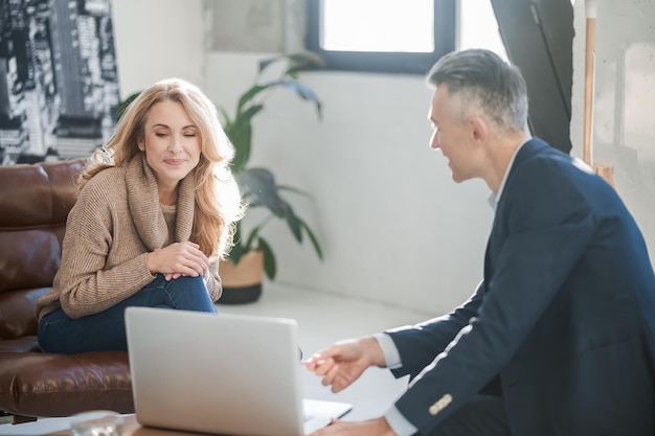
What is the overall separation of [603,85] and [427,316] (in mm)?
1726

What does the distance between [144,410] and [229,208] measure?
3.69 feet

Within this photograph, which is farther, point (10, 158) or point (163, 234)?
point (10, 158)

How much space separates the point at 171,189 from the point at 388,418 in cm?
129

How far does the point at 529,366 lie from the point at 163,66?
381 cm

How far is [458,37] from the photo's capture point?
4539 millimetres

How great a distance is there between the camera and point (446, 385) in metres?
1.76

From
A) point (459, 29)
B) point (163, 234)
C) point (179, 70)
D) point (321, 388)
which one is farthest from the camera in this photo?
point (179, 70)

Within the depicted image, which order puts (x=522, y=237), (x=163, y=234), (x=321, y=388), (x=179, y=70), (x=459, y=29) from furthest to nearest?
(x=179, y=70) → (x=459, y=29) → (x=321, y=388) → (x=163, y=234) → (x=522, y=237)

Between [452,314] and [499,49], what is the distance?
2380mm

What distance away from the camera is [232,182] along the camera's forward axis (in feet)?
9.69

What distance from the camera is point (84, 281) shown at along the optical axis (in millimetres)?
2623

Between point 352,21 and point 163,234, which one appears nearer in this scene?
point 163,234

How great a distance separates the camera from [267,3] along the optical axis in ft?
17.1

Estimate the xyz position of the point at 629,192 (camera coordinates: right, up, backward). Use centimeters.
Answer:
(94, 8, -320)

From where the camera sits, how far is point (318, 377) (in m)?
3.87

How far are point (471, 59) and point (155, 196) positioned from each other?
1.13 meters

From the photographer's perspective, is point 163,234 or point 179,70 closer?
point 163,234

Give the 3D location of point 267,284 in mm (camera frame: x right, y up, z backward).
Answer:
(-313, -349, -5383)

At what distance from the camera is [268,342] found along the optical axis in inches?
67.7

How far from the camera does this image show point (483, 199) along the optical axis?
14.4 ft

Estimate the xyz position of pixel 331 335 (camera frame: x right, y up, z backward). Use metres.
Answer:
(0.02, -0.50, -4.39)

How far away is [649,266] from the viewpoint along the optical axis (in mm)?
1948
